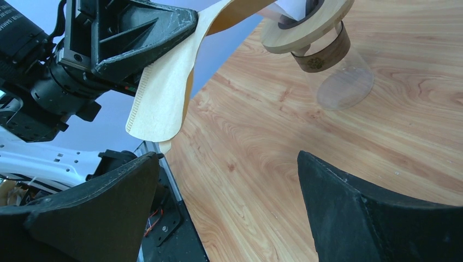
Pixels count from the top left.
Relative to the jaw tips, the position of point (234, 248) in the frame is lower.
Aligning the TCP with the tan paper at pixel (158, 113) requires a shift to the left.
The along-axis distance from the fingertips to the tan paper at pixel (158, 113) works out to 25 millimetres.
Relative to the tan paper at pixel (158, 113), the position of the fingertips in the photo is lower.
